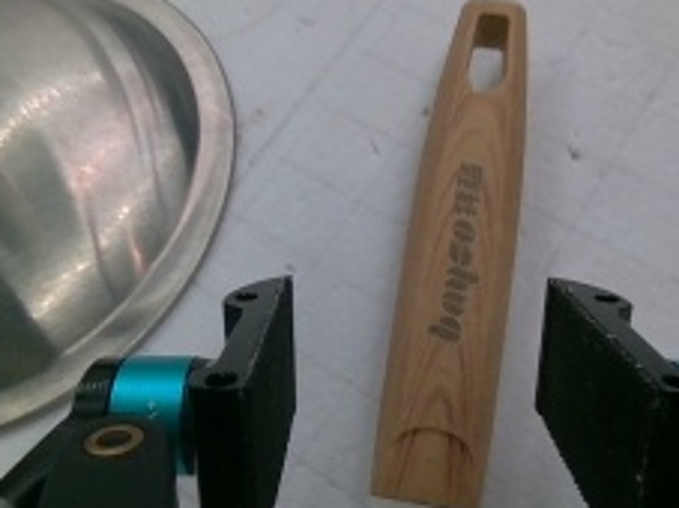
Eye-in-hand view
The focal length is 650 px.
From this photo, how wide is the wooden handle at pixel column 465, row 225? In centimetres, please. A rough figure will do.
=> I'd estimate 2 centimetres.
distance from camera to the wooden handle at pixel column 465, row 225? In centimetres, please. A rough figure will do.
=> Depth: 13 centimetres.
